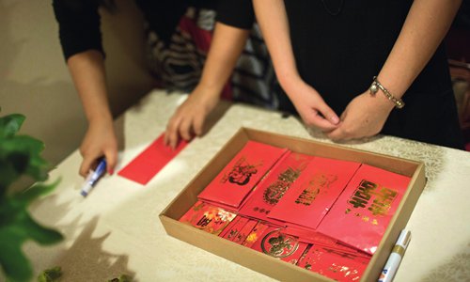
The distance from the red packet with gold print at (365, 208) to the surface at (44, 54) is 74 cm.
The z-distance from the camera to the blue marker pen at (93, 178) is 117 cm.
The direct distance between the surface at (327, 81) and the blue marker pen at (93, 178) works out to 47 cm.
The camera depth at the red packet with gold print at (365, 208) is 94 cm.
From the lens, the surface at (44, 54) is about 129 cm away.
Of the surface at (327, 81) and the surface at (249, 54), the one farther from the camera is the surface at (249, 54).
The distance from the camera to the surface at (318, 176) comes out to 102 cm.
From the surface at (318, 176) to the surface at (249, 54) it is 51 cm.
